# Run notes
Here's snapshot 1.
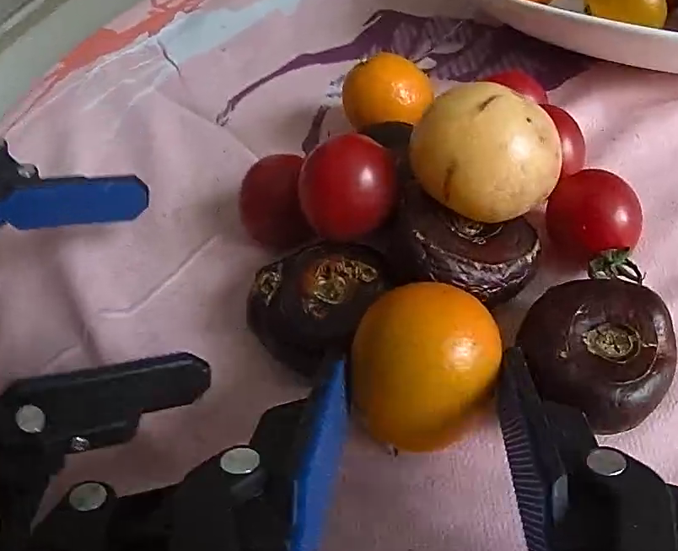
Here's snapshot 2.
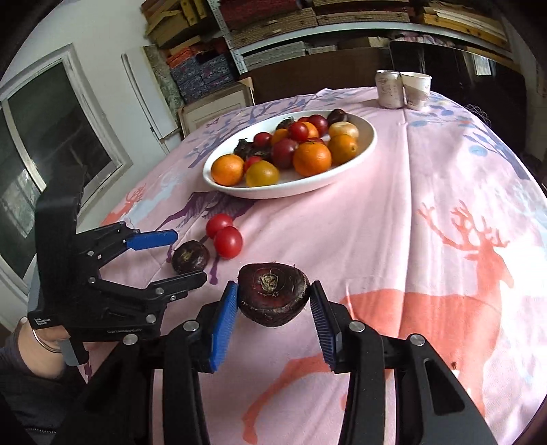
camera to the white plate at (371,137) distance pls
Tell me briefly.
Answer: 23.3 cm.
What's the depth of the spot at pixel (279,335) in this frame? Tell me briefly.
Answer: 13.7 cm from the camera.
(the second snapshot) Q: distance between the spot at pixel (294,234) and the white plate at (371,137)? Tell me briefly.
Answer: It's about 16.7 cm.
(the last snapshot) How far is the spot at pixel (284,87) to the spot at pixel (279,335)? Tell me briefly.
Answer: It's about 133.6 cm.
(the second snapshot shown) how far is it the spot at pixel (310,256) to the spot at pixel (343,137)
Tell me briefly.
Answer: I get 15.1 cm.
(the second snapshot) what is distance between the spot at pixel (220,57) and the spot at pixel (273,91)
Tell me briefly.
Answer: It comes to 51.1 cm.
